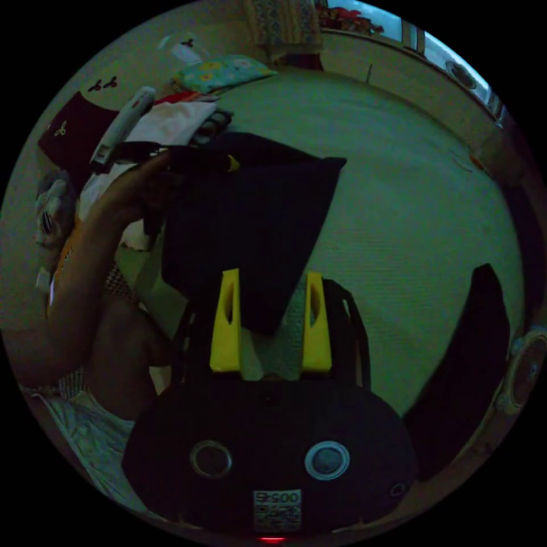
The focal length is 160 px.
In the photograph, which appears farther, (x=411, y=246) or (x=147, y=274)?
(x=147, y=274)

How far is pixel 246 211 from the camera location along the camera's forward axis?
0.797 ft

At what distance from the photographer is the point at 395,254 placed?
0.208 meters

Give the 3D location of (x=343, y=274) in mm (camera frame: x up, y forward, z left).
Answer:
(5, 214, -98)

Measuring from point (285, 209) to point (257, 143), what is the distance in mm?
187

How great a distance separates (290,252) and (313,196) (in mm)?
107

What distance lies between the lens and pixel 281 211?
0.238m

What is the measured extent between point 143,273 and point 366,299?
0.433m

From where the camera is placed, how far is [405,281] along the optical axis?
19.7 cm

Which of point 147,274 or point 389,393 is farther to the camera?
point 147,274

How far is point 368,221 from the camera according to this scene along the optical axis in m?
0.225

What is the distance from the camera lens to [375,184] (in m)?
0.238

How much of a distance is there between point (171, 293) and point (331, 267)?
281mm

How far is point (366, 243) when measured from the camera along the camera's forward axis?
218 millimetres

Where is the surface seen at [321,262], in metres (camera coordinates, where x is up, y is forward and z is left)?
(0.023, 0.221, -0.067)

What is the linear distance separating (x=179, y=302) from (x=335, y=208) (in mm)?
314

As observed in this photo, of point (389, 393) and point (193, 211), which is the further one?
point (193, 211)

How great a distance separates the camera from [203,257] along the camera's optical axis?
0.774ft

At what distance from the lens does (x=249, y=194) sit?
24.6 centimetres

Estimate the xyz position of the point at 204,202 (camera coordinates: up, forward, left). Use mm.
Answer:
(134, 249, 125)

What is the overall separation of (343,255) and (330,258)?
0.071 ft
